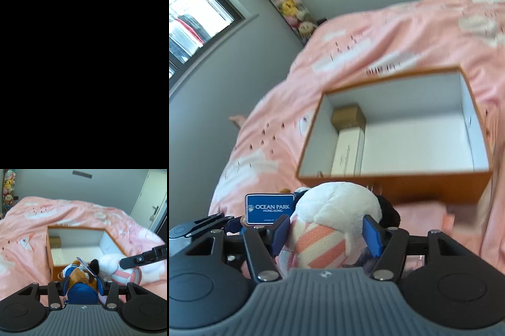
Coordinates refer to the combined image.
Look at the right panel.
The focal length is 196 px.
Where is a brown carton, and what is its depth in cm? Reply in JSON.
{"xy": [349, 118], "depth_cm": 40.6}
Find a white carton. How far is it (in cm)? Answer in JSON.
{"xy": [348, 153], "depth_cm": 40.1}
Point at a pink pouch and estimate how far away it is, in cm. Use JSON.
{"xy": [421, 216], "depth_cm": 25.1}
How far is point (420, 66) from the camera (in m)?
0.40
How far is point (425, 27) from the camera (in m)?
0.38
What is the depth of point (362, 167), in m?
0.40
